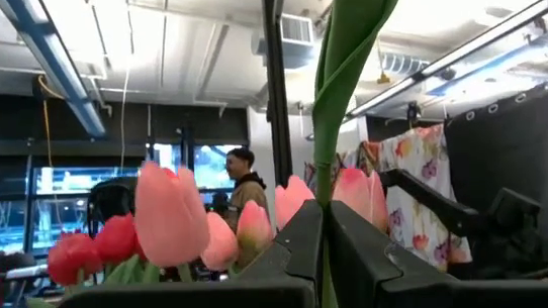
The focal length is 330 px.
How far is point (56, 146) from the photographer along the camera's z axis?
4.251 meters

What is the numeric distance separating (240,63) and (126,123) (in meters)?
1.857

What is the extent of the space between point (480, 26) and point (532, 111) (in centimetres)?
206.5

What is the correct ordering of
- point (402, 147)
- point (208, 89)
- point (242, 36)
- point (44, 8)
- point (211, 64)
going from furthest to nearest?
point (208, 89)
point (211, 64)
point (242, 36)
point (402, 147)
point (44, 8)

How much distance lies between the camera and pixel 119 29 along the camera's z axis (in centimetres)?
325.3

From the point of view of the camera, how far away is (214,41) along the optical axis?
354.9 centimetres

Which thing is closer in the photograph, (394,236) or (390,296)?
(390,296)

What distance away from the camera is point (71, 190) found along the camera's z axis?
4192 mm

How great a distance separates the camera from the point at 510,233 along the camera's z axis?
573 mm

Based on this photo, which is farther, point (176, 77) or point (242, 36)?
point (176, 77)

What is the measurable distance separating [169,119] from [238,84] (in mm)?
1166

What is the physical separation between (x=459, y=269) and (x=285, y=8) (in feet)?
8.556

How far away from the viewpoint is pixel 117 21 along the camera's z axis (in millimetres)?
3138

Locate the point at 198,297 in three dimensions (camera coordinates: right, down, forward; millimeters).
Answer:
(-8, 15, 35)

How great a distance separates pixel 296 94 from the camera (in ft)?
14.580

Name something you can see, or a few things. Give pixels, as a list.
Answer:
- person (241, 182)

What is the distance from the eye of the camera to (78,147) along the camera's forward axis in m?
4.340

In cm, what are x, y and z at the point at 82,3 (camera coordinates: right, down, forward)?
(-158.0, -124.5, 280.3)
